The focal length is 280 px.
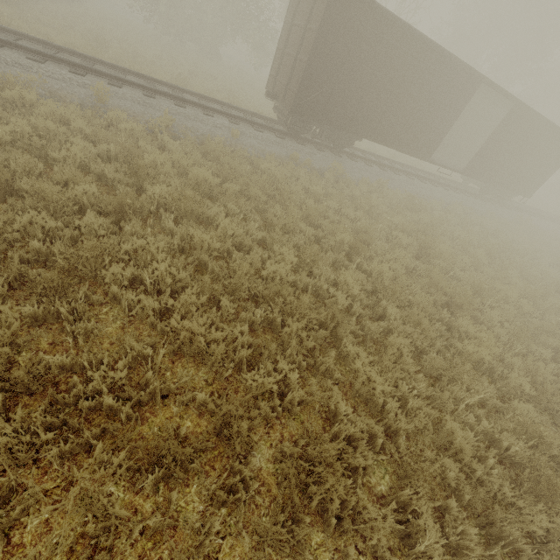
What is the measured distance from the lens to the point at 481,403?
5.23 m

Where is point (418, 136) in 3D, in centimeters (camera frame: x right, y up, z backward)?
(634, 658, -1280)

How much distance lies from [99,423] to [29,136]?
21.3 feet

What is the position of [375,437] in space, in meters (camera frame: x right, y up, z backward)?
(1.27, -2.10, -3.72)

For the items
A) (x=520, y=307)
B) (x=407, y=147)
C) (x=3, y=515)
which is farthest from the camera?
(x=407, y=147)

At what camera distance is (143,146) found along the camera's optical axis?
7.12 m

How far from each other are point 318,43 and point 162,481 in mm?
11919

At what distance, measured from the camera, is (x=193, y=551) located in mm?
2496

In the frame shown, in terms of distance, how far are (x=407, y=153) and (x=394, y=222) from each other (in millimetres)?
5478

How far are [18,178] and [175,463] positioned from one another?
5.49 metres

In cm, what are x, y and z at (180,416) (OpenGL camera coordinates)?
(-116, -159, -327)

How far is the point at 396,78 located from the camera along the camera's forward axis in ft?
35.2

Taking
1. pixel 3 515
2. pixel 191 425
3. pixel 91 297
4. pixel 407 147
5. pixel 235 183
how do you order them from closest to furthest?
pixel 3 515 → pixel 191 425 → pixel 91 297 → pixel 235 183 → pixel 407 147

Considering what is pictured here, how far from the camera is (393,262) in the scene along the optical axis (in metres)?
7.50

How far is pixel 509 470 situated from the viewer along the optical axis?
14.3 feet

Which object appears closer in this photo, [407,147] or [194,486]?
[194,486]

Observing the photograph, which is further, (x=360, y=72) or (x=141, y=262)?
(x=360, y=72)

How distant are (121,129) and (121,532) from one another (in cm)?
849

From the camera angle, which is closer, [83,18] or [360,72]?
[360,72]

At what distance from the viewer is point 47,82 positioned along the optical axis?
7.58m

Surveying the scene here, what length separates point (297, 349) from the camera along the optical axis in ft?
14.0

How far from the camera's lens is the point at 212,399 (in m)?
3.31

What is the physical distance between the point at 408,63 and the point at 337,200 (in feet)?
20.2
